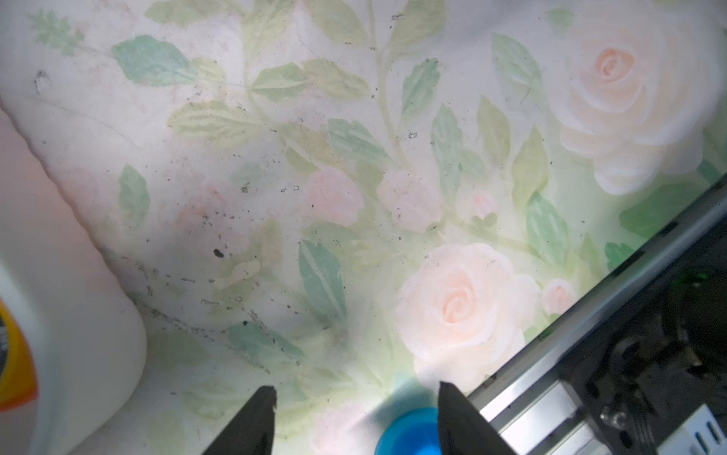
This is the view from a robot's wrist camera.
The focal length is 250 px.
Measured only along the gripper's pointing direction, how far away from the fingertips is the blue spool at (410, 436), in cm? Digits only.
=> 2.1
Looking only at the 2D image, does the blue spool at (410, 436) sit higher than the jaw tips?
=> no
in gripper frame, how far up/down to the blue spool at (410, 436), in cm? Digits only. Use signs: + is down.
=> 7.2
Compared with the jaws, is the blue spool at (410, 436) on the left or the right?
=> right
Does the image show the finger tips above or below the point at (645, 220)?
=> below
